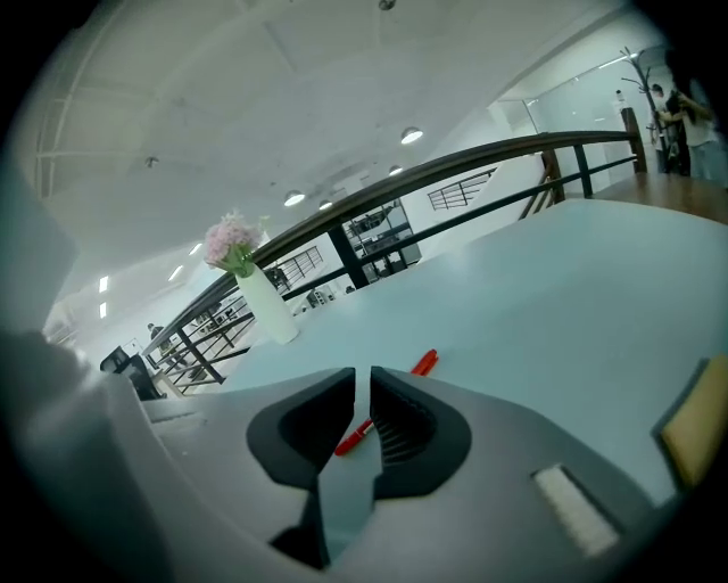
Answer this for the image: the point at (315, 318) closer to the camera than the pen at (423, 363)?
Answer: Nope.
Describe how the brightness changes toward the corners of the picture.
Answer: The picture darkens to black at the corners, as with a fisheye lens.
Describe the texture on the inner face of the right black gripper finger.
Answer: It has a row of ridges along its inner face.
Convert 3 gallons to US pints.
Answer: Three US gallons is 24 US pints.
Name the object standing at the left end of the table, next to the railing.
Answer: It is a pale vase holding pink flowers.
